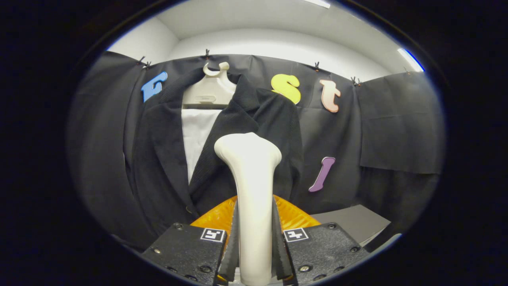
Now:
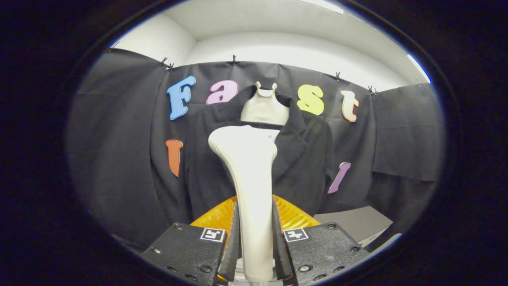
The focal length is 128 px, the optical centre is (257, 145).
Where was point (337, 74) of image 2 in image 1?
[316, 64]
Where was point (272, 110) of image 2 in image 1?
[219, 89]
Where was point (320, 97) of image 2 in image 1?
[296, 87]
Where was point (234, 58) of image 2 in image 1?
[207, 53]
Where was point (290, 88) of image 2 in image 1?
[263, 78]
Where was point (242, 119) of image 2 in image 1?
[184, 101]
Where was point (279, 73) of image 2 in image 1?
[252, 64]
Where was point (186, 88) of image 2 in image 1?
[158, 84]
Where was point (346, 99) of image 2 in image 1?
[326, 89]
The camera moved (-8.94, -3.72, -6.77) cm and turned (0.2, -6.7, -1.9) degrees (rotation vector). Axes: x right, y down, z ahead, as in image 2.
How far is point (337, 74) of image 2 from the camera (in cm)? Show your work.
Same point in image 1: (316, 64)
Lens distortion: too large to triangulate
Depth ≈ 74.8 cm
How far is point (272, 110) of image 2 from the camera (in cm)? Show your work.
Same point in image 1: (219, 89)
Lens distortion: too large to triangulate
Depth ≈ 31.7 cm
